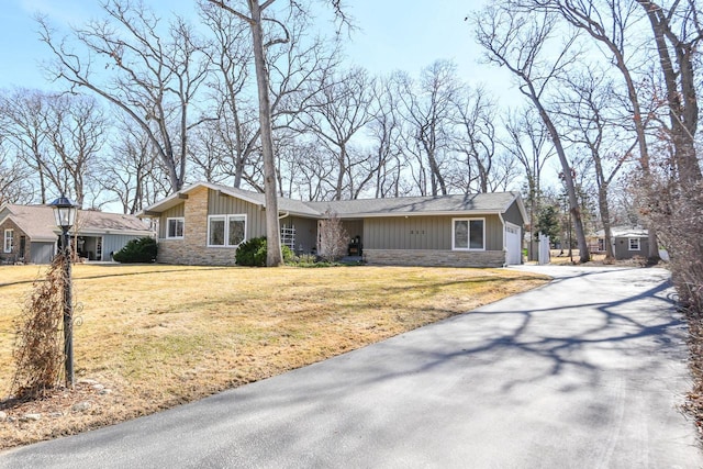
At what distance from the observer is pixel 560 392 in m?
3.26

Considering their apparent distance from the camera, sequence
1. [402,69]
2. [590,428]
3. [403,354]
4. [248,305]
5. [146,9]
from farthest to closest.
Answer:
[402,69]
[146,9]
[248,305]
[403,354]
[590,428]

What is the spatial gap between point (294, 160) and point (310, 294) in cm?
3011

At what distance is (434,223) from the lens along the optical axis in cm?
1762

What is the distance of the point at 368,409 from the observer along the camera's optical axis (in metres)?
2.99

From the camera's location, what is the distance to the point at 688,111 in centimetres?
1063

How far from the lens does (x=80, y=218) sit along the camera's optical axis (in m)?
21.4

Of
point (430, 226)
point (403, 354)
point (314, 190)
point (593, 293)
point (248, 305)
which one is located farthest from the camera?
point (314, 190)

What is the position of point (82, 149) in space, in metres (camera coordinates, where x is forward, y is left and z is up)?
(31.41, 20.80, 6.55)

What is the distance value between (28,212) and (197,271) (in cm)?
1749

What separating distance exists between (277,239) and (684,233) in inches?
477

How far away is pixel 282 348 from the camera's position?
4.51m

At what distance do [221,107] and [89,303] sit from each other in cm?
2303

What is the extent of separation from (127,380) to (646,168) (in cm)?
799

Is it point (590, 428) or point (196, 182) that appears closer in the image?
point (590, 428)

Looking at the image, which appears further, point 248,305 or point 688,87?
point 688,87

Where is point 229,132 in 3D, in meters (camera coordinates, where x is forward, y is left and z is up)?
(29.62, 8.95, 7.46)

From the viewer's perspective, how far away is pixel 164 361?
4008 millimetres

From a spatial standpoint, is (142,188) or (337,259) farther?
(142,188)

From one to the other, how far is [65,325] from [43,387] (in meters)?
0.49

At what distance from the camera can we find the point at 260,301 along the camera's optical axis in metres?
6.90

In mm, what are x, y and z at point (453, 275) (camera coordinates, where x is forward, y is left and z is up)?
(11273, -2824, -1130)

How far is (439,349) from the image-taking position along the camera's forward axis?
4.50 metres
